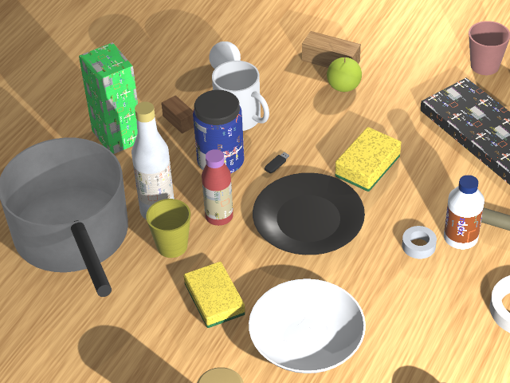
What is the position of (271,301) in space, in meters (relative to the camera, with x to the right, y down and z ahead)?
(0.025, 0.170, 1.826)

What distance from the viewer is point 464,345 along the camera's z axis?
178.8 cm

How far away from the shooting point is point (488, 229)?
1950mm

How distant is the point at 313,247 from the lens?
6.293 ft

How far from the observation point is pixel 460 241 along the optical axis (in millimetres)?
1909

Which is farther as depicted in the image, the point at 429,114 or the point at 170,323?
the point at 429,114

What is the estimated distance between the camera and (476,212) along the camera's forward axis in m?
1.864

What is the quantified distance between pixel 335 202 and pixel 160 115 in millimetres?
389

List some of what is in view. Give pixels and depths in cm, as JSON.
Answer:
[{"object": "bottle", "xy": [217, 189], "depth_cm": 191.1}]

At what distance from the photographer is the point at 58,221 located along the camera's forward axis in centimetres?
198.6

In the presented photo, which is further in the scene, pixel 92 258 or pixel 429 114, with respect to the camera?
pixel 429 114

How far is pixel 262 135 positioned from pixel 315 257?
11.96 inches

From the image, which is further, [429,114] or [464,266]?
[429,114]

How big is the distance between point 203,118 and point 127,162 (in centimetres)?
19.9

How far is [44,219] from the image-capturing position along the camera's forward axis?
78.38 inches

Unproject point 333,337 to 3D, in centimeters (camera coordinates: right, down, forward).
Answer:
(12.0, 22.4, 180.1)

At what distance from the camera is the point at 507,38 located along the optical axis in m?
2.188

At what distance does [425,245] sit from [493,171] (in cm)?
22.9
